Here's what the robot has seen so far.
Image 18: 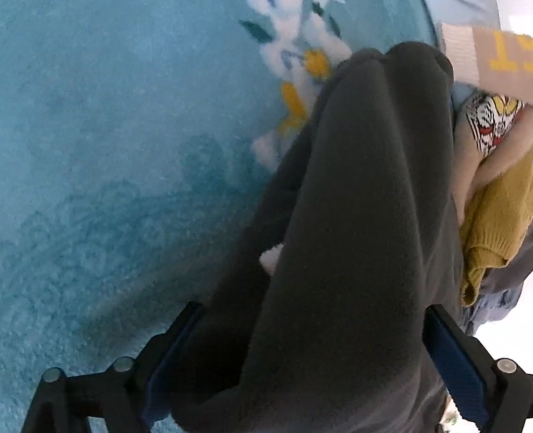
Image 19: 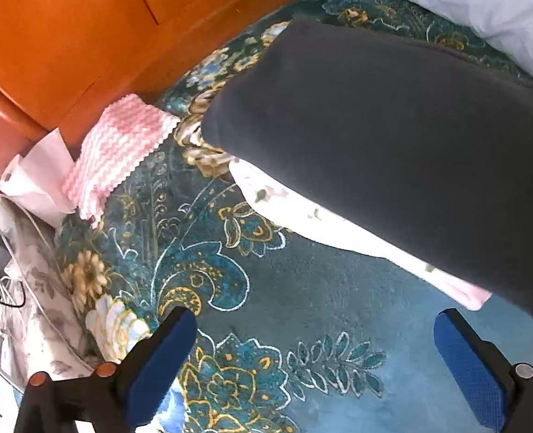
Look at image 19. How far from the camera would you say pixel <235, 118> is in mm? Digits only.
286
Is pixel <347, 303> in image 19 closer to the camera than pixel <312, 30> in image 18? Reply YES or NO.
NO
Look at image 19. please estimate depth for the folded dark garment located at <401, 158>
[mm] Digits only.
211
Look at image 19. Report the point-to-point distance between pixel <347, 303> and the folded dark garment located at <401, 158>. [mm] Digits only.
145
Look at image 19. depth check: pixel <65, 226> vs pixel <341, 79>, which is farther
pixel <65, 226>
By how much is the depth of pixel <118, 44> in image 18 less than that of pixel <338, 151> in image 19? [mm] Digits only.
156
